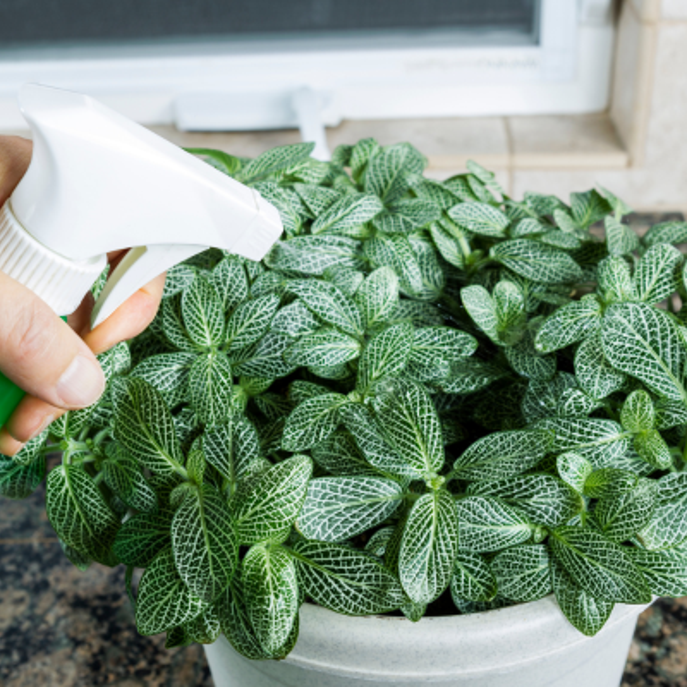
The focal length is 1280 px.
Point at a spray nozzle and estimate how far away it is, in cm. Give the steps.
Position in the image: (114, 205)
Edge pixels: (11, 198), (279, 222)
Size in pixels = sqrt((279 - 11)^2 + (222 - 198)^2) = 269 px
Real size ≈ 8.5 cm
Depth = focal length * real size / size in pixels = 1280 * 8.5 / 269 = 40.4 cm
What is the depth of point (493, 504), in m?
0.45
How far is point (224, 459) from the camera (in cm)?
45.5
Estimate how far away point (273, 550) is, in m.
0.44
